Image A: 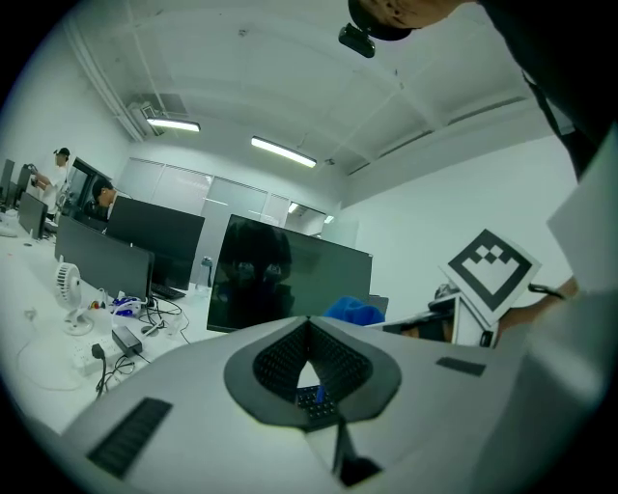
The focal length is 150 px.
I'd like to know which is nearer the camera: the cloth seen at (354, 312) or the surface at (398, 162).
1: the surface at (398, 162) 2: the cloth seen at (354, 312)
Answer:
2: the cloth seen at (354, 312)
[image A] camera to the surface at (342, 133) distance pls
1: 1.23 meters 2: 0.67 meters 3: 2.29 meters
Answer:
3: 2.29 meters
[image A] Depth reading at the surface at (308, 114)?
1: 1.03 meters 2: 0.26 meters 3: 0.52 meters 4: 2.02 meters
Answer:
4: 2.02 meters
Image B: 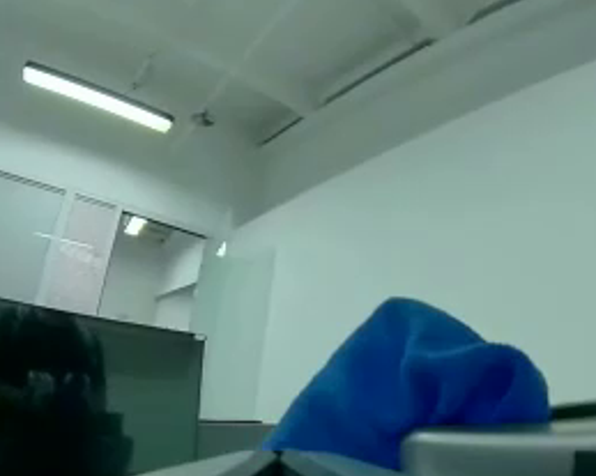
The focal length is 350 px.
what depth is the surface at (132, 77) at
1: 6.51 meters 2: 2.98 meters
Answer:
2: 2.98 meters
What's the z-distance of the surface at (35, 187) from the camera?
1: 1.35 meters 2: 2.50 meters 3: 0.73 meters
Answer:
2: 2.50 meters
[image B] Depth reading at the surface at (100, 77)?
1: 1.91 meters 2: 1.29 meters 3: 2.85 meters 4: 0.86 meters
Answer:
3: 2.85 meters
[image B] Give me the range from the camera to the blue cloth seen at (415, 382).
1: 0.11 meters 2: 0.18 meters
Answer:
1: 0.11 meters
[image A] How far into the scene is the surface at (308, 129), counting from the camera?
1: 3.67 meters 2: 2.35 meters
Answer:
2: 2.35 meters
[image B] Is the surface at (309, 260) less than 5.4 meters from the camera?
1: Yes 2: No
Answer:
1: Yes
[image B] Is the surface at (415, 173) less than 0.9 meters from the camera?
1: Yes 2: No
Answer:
2: No
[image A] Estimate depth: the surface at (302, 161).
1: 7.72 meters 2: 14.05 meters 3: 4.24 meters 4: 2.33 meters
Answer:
4: 2.33 meters
